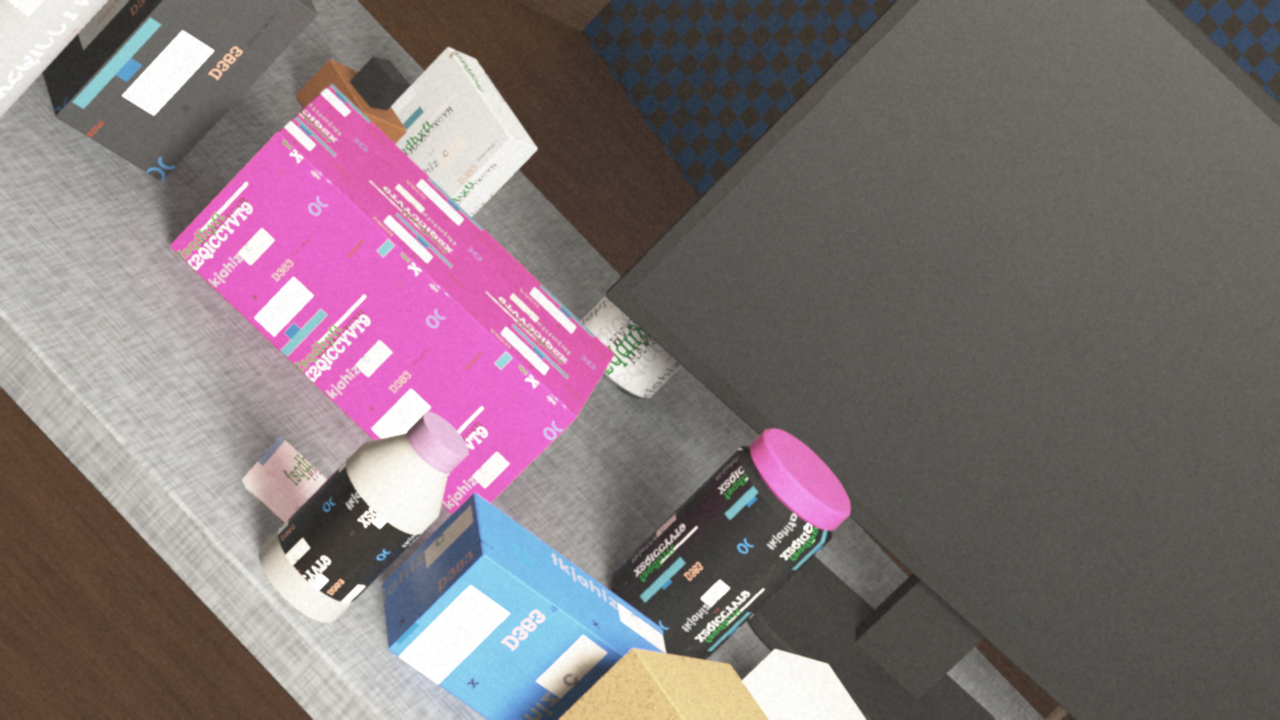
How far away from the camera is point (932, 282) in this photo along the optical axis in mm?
2675

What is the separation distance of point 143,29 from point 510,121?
15.62 inches

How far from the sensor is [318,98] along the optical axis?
2.509 meters

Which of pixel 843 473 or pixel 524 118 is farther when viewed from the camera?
pixel 524 118

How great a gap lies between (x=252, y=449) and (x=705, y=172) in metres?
3.991

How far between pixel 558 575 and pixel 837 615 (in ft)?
1.684

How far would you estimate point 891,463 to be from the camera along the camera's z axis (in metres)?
2.715

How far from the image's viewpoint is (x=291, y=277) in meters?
2.441

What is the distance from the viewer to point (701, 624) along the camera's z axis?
252.7 centimetres

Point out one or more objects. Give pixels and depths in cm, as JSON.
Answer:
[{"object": "box", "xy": [461, 130], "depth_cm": 279.0}]

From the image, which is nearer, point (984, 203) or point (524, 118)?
point (984, 203)

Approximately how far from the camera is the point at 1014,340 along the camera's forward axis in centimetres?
268.3

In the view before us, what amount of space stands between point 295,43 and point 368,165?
0.386 meters

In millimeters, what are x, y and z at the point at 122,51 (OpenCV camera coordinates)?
(-285, -170, 2449)

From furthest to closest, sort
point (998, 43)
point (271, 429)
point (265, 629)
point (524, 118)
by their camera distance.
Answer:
1. point (524, 118)
2. point (998, 43)
3. point (271, 429)
4. point (265, 629)

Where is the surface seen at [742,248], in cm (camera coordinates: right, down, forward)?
(6.2, -6.7, 267.7)

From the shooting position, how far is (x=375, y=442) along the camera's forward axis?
87.23 inches

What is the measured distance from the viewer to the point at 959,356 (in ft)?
8.822
